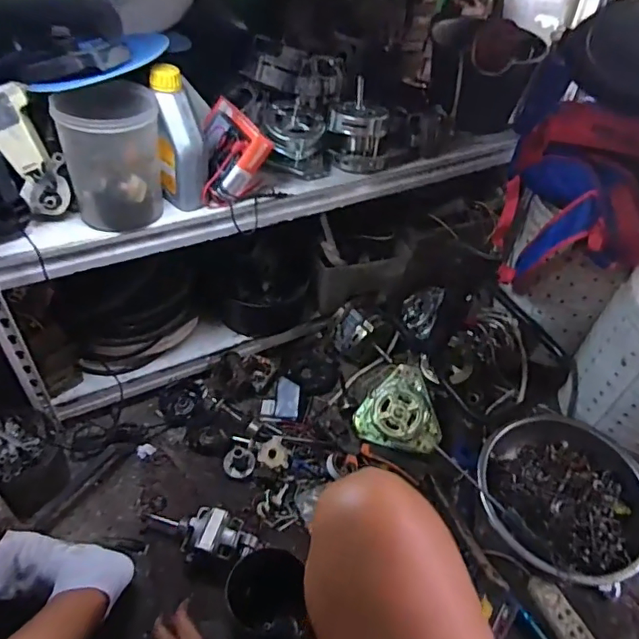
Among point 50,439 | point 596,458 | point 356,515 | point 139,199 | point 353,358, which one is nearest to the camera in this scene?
point 356,515

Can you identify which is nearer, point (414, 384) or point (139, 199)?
point (139, 199)

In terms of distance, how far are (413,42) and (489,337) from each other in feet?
2.313

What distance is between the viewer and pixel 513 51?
0.986 m

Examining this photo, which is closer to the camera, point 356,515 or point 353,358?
point 356,515

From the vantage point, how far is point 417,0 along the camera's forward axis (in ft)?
3.773

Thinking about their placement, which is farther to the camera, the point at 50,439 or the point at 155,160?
the point at 50,439

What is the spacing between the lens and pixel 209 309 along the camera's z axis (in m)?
1.131

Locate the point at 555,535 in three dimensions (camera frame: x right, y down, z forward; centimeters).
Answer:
(38.1, 34.9, 84.4)

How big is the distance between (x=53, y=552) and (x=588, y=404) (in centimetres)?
95.0

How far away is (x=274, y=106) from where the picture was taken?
0.958 metres

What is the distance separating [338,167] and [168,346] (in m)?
0.506

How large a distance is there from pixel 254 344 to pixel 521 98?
0.788 m

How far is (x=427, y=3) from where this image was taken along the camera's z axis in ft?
3.826

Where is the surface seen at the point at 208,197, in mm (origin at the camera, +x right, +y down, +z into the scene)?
(-185, -203, 872)

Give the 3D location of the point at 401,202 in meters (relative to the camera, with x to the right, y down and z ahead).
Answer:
(0.188, -0.269, 1.199)

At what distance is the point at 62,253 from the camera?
773mm

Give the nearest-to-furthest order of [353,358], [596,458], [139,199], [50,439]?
[139,199], [50,439], [596,458], [353,358]

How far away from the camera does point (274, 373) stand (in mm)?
1154

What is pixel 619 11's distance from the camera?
35.59 inches

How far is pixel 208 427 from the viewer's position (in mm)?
1035

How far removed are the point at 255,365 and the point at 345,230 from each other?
1.194ft

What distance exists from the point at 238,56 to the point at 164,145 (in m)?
0.353
